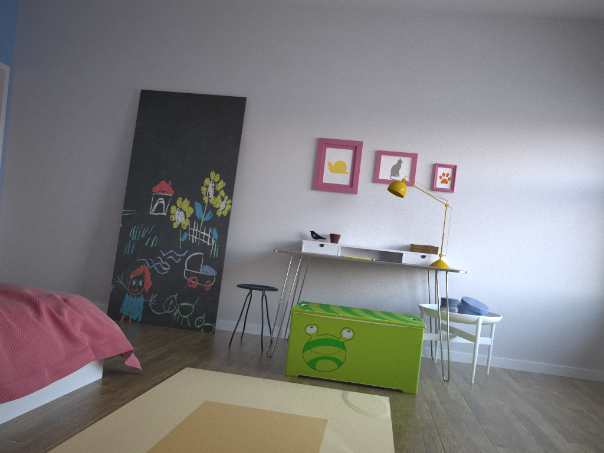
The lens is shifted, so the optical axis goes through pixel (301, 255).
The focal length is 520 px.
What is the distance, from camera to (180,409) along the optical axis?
236cm

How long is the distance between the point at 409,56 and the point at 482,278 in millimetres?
1915

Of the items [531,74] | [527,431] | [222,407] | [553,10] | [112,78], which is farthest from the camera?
[112,78]

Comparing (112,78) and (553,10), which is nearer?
(553,10)

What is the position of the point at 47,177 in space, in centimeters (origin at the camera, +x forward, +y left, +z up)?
(476, 232, 71)

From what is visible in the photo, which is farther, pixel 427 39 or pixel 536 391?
pixel 427 39

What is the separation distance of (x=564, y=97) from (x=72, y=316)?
3909mm

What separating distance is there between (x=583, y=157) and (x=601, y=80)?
614mm

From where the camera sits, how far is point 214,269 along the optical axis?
4.37m

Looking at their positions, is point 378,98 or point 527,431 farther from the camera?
point 378,98

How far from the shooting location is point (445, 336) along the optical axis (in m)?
3.81

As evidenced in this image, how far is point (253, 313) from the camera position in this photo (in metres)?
4.50

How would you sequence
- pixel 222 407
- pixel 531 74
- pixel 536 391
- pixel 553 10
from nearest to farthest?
pixel 222 407 → pixel 536 391 → pixel 553 10 → pixel 531 74

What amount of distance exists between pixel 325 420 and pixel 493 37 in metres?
3.42

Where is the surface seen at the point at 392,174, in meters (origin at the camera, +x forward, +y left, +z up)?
(4.33, -0.75, 0.67)

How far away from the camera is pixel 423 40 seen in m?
4.30

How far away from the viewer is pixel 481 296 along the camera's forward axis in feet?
13.9

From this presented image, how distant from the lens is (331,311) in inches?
128

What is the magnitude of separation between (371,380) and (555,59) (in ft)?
9.83

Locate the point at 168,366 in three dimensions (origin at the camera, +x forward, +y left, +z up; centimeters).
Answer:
(311, 80, -66)

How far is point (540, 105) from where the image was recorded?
418cm

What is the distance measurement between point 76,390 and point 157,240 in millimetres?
2116

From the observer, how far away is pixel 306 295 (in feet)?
14.6
